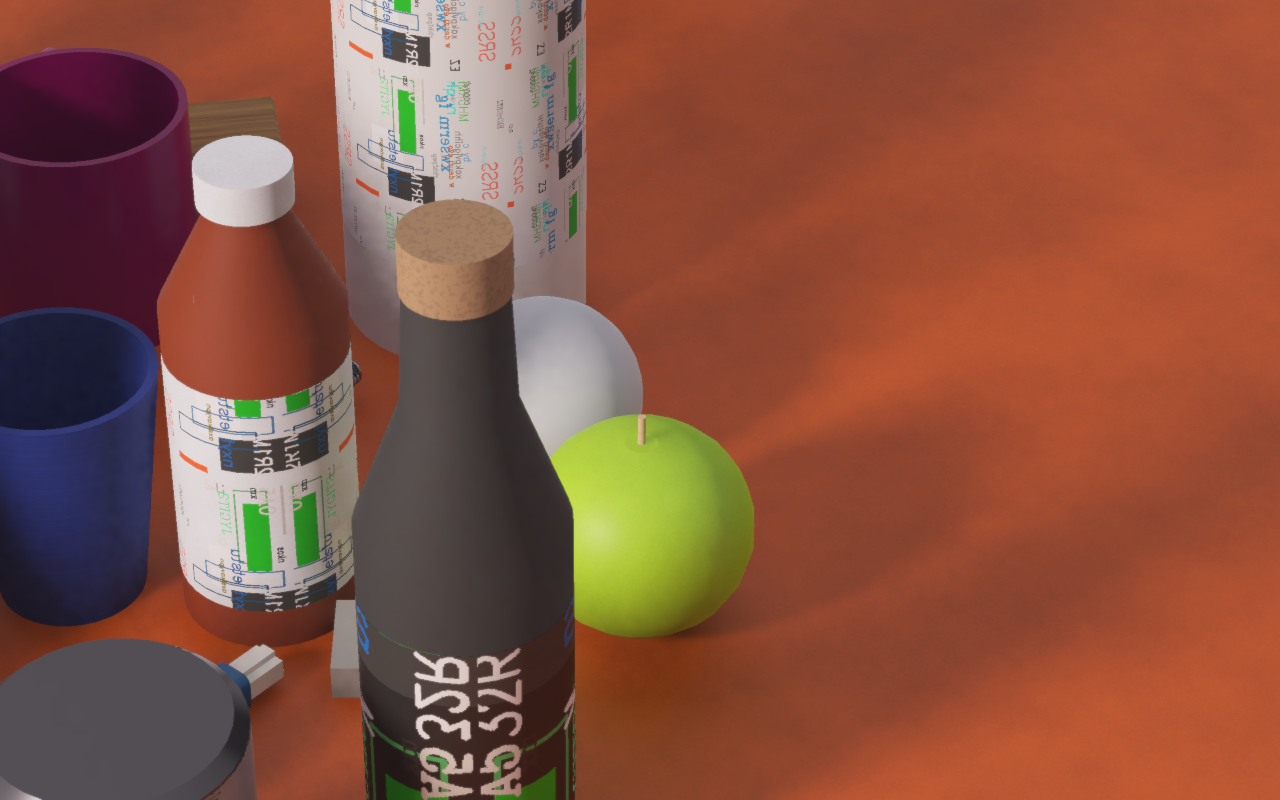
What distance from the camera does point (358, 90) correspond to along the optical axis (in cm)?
113.8

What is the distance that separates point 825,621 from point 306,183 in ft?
1.051

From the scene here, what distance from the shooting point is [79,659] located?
2.926ft

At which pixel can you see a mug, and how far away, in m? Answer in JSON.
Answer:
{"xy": [95, 206], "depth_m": 1.150}

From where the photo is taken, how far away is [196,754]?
86.2cm

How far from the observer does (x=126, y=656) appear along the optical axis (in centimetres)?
89.3

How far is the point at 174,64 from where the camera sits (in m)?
1.354

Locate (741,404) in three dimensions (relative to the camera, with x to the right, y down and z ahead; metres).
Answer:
(0.036, 0.002, 1.171)

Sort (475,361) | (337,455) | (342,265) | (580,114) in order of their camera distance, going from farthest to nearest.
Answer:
(342,265), (580,114), (337,455), (475,361)

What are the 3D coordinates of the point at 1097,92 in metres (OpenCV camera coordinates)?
(0.185, -0.124, 1.343)

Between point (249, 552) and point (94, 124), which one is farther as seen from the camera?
point (94, 124)

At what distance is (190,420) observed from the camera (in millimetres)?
1018

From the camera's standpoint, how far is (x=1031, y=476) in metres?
1.139

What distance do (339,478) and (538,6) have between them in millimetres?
182

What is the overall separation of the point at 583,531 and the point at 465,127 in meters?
0.171

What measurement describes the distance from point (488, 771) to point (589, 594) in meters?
0.133

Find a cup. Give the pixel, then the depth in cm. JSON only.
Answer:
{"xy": [77, 471], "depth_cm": 102.6}

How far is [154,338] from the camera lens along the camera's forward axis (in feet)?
3.917

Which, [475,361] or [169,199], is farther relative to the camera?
[169,199]
